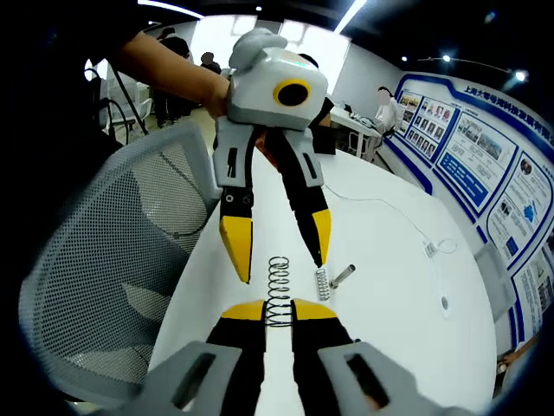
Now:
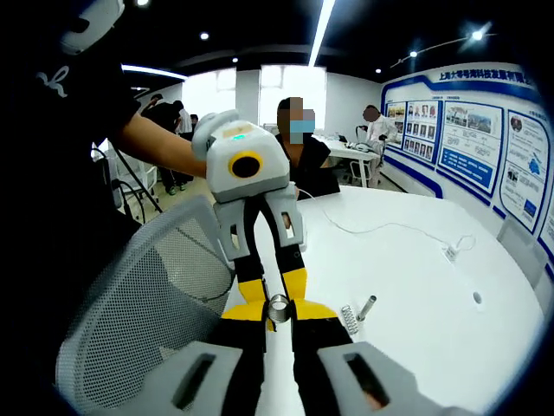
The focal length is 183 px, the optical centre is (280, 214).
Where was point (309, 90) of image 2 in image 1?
[327, 54]
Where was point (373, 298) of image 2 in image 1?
[352, 268]
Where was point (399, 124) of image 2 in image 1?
[409, 113]
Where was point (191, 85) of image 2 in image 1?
[206, 25]
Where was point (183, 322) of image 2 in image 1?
[151, 258]
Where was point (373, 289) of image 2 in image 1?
[352, 258]
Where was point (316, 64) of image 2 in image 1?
[342, 33]
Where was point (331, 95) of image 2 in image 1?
[349, 66]
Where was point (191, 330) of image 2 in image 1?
[158, 267]
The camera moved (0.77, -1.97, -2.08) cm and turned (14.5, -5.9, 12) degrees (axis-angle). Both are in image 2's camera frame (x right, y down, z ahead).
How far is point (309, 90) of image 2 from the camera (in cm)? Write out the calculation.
Same point in image 1: (327, 54)
Lens distortion: too large to triangulate
Estimated depth ≈ 370.6 cm
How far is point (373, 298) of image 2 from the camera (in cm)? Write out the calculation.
Same point in image 1: (352, 268)
Lens distortion: too large to triangulate
Estimated depth ≈ 22.6 cm
